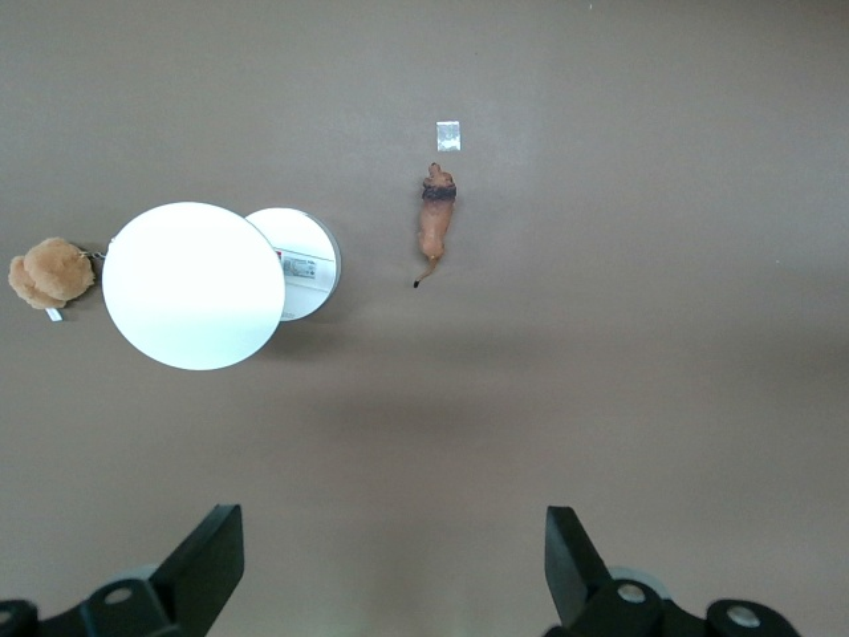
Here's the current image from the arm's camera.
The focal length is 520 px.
the white round-topped stand seen at x=193, y=284 lateral side vs the fingertips: left
the white round-topped stand seen at x=193, y=284 ahead of fingertips along the tool axis (m): 0.193
hand-cam up/down offset from the gripper's centerline to the white round-topped stand seen at x=193, y=284 (m): up by 0.073
